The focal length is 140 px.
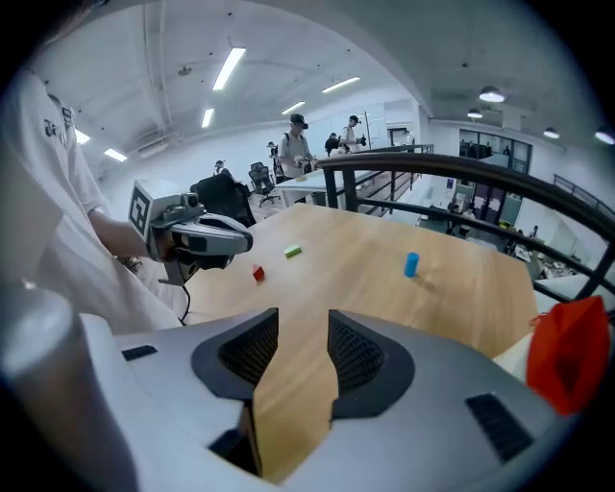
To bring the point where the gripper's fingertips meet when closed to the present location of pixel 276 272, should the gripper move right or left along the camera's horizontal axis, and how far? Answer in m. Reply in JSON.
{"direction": "left", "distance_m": 0.084}

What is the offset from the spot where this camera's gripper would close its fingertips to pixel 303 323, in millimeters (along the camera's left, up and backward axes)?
(-5, -133, -196)

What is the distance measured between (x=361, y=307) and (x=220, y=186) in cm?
121.4

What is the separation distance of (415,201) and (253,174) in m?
3.577

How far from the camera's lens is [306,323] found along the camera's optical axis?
30.1 centimetres

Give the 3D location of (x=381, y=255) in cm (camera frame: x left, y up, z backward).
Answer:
(-24.4, -4.3, -42.2)

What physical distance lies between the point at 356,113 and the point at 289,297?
576.4cm

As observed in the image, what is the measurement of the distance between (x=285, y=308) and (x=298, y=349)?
0.108 m

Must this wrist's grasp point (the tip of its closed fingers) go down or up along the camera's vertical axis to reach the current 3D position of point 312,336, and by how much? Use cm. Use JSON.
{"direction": "down", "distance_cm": 14.8}

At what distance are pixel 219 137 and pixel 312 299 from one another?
20.677 feet

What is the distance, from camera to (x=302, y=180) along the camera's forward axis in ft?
5.492

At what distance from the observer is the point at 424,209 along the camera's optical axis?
528 mm

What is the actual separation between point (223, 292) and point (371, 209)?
4.814ft

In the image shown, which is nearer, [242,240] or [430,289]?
[242,240]

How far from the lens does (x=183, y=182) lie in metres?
4.000

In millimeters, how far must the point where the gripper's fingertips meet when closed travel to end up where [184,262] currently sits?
190

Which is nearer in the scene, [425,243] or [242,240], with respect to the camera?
[242,240]

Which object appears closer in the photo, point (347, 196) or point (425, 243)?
point (425, 243)

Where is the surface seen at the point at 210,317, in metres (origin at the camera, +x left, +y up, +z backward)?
(0.273, -0.224, -0.355)

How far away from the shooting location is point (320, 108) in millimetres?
4193

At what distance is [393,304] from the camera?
0.286m

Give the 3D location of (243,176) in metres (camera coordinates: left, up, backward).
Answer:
(2.368, 2.552, -5.183)

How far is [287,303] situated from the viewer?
0.358 meters

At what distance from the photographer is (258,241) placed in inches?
25.97

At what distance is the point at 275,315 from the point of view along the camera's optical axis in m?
0.096

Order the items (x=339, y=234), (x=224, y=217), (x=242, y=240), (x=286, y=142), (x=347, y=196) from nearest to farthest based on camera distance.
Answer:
(x=242, y=240) → (x=224, y=217) → (x=339, y=234) → (x=347, y=196) → (x=286, y=142)

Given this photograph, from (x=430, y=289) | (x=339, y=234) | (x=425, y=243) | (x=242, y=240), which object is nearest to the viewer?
(x=242, y=240)
